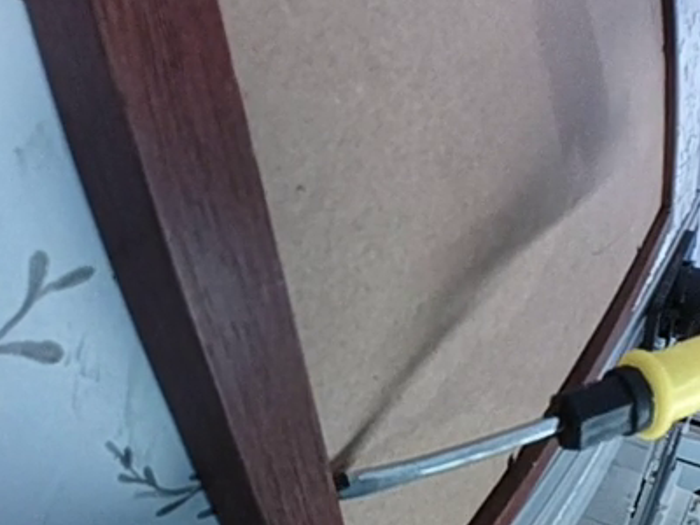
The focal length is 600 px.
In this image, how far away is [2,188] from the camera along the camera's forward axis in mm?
58

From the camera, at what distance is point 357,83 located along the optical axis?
93mm

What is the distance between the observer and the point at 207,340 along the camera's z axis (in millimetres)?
69

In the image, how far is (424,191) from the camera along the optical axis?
0.371 ft

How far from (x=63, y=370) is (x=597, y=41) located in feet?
0.611

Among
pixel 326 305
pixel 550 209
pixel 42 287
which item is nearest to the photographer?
pixel 42 287

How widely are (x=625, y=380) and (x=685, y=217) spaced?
502 mm

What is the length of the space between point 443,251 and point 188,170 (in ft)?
0.229

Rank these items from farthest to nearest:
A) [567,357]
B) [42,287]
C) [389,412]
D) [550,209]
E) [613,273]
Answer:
[613,273] → [567,357] → [550,209] → [389,412] → [42,287]

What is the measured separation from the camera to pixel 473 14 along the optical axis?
0.381 ft

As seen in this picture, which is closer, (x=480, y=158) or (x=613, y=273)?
(x=480, y=158)

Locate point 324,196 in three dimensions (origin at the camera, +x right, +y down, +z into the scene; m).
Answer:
(-0.004, -0.010, 0.092)

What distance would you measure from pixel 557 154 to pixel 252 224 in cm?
12.1

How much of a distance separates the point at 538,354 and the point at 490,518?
0.054 m

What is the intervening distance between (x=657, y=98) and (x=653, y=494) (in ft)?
3.773

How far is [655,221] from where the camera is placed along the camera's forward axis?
0.980 ft

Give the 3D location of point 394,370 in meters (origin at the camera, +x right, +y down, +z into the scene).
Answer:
(0.009, 0.021, 0.116)

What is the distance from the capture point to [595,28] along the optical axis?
0.583 ft

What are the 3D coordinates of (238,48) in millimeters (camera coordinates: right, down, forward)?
(-14, -28, 74)

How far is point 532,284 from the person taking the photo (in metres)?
0.166

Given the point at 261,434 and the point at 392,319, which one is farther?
the point at 392,319

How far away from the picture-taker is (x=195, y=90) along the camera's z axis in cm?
6.2

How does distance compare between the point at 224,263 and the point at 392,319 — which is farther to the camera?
the point at 392,319
